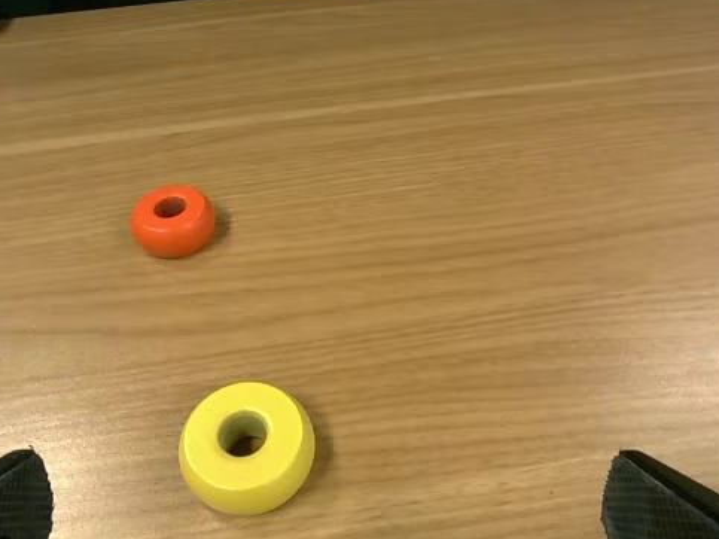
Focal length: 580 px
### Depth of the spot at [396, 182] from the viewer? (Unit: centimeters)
The spot at [396, 182] has a depth from the camera of 34 cm.

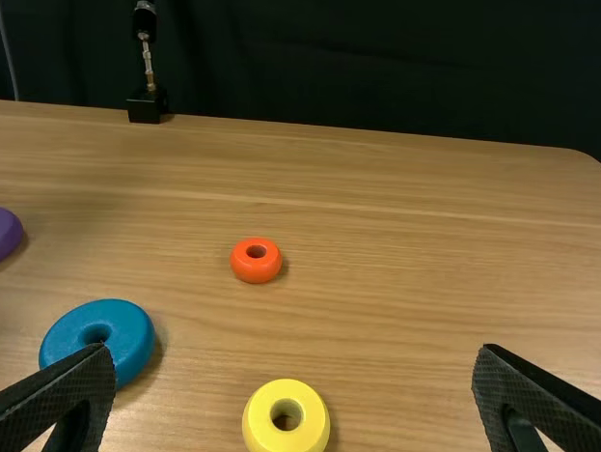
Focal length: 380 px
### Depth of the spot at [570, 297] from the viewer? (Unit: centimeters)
The spot at [570, 297] has a depth from the camera of 34 cm.

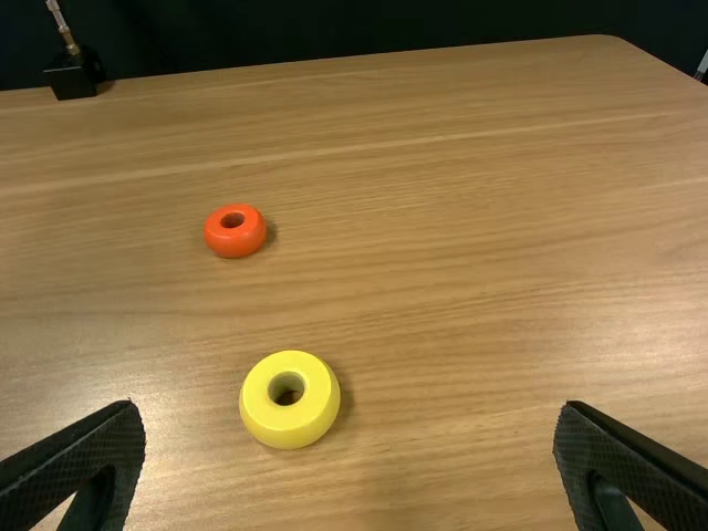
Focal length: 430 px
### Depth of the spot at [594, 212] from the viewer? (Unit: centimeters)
The spot at [594, 212] has a depth from the camera of 32 cm.

